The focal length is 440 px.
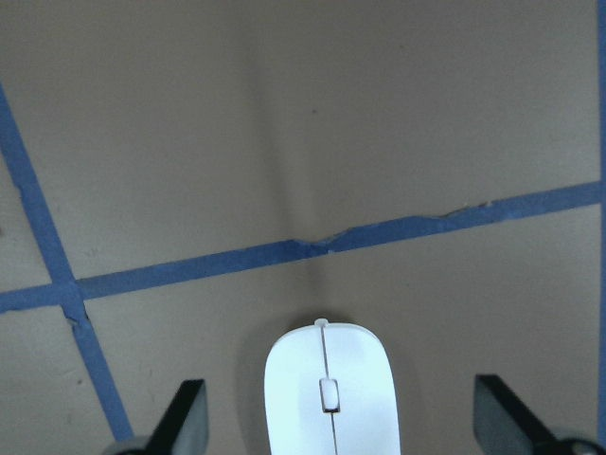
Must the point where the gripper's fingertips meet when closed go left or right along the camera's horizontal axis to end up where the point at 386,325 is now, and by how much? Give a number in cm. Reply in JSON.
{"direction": "right", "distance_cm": 2.5}

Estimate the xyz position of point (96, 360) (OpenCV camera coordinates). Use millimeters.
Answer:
(-98, 63, 202)

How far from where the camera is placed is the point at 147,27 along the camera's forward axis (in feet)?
0.53

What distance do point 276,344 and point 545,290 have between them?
12.4cm

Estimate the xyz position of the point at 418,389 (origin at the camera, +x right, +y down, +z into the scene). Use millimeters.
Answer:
(53, 79, 211)

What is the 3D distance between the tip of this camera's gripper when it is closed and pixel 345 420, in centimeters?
3.6

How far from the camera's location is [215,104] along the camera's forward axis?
170mm

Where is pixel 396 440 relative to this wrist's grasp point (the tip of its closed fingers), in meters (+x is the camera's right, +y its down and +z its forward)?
(0.027, 0.034, 0.031)

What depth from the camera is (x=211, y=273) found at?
191 millimetres

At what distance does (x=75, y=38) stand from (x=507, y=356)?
228 mm

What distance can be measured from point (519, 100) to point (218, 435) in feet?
0.67

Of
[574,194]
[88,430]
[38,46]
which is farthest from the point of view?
[88,430]

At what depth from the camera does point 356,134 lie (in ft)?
0.57

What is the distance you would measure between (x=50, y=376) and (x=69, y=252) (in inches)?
2.54

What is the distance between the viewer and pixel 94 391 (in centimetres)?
20.7

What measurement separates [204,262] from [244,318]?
0.03 m

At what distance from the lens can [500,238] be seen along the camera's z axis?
0.19 metres

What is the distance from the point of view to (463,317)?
0.658 ft

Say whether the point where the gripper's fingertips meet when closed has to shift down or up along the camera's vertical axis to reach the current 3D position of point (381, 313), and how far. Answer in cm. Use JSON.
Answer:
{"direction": "up", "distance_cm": 2.0}

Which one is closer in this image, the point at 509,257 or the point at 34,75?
the point at 34,75

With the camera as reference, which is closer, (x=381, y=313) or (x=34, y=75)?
(x=34, y=75)

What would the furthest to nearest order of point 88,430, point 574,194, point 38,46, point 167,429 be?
point 88,430
point 574,194
point 38,46
point 167,429

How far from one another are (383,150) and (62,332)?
16.3cm

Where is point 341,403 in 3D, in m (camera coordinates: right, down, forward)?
(0.014, 0.076, 0.185)

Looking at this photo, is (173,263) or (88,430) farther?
(88,430)

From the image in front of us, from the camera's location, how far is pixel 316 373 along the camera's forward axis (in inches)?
7.27

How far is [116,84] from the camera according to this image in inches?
6.58
